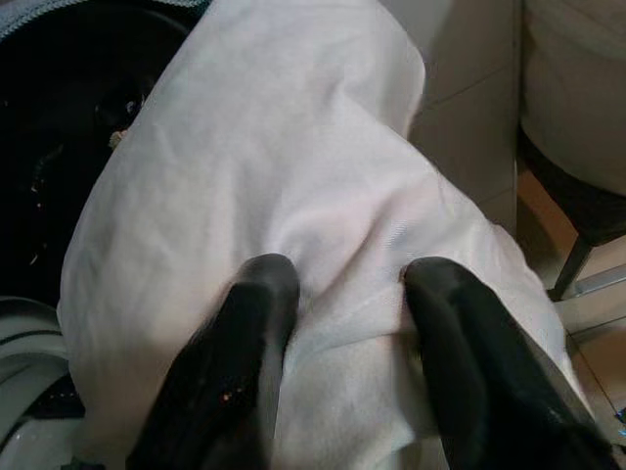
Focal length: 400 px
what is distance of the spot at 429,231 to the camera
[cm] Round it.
It's roughly 11 cm from the lens.

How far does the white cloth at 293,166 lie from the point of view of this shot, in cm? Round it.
Maybe 12 cm.

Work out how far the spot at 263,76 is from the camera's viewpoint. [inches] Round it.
I'd estimate 6 in.

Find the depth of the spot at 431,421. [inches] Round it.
Looks like 3 in.

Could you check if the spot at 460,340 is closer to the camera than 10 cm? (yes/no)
Yes

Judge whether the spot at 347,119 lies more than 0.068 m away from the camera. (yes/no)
Yes

